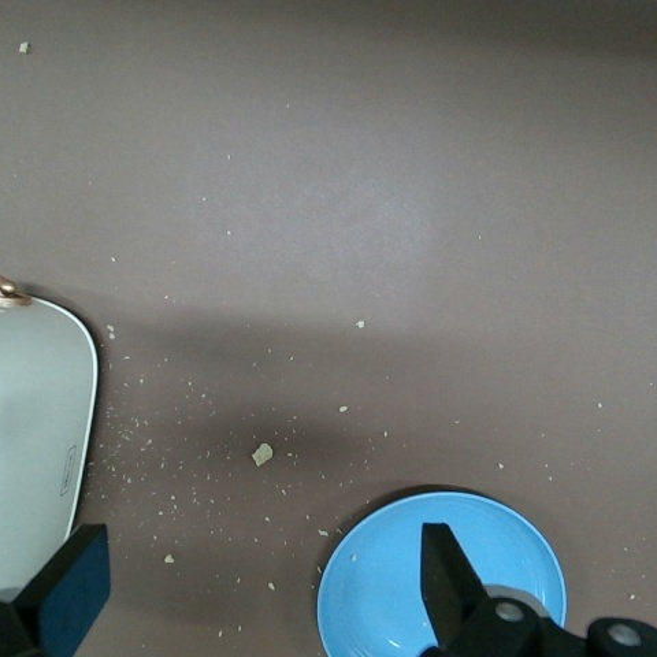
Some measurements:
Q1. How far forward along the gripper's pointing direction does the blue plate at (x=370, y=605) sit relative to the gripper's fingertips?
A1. Looks like 26.0 cm.

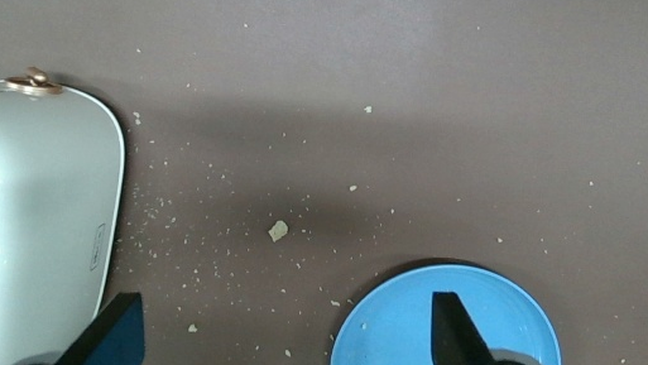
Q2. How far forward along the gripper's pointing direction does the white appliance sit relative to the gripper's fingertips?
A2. Looks like 12.0 cm.

